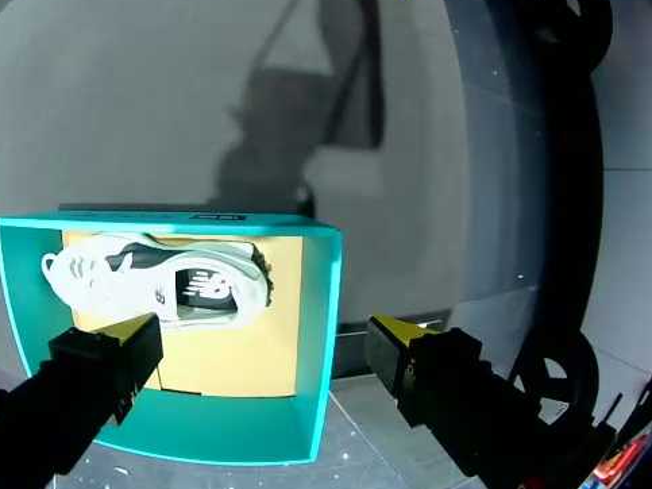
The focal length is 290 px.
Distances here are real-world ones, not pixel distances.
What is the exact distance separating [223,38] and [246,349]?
44.4 cm

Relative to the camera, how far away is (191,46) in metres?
0.291

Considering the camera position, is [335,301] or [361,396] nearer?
[335,301]

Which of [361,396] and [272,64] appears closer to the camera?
[272,64]

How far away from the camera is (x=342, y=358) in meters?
0.428

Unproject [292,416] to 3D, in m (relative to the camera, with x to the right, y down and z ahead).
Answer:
(-0.039, 0.256, 0.366)

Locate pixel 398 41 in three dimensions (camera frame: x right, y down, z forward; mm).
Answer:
(133, -318, 366)

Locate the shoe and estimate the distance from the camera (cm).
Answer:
[158, 278], 24.4 cm

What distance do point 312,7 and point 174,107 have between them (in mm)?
258

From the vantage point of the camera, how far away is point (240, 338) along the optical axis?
1.233ft

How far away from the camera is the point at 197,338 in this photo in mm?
360

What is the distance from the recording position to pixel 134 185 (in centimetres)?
30.7

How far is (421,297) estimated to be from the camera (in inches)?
17.68

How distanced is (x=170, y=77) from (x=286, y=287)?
1.082 ft

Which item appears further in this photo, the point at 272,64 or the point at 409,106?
the point at 409,106

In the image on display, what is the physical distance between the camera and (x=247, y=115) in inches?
13.04

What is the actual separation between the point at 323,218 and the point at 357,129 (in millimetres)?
133

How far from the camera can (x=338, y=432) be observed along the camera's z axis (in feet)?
1.479
